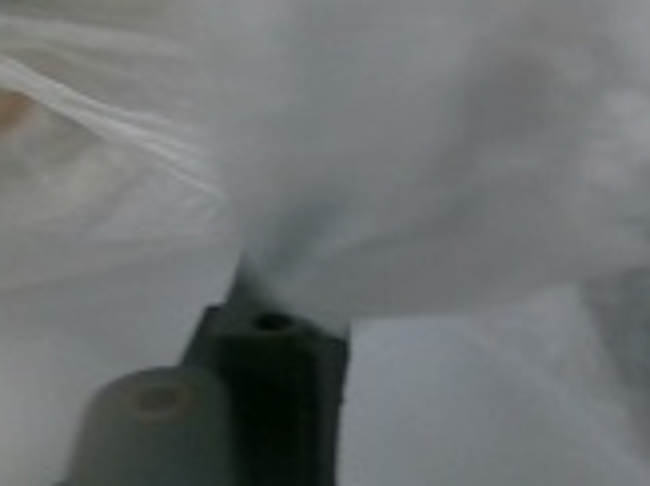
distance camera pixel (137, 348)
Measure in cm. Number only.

17.4

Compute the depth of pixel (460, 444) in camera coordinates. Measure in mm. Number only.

148

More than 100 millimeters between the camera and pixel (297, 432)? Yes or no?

no

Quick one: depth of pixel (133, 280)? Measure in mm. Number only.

182

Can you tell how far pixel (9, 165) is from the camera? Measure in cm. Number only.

19.5

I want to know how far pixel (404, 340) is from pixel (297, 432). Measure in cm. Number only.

8.2

